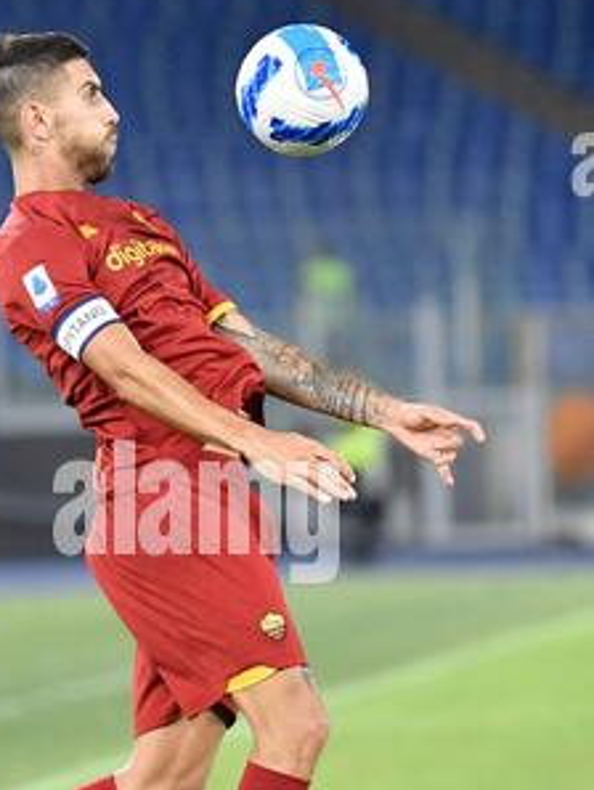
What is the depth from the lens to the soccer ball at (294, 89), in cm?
1319.5
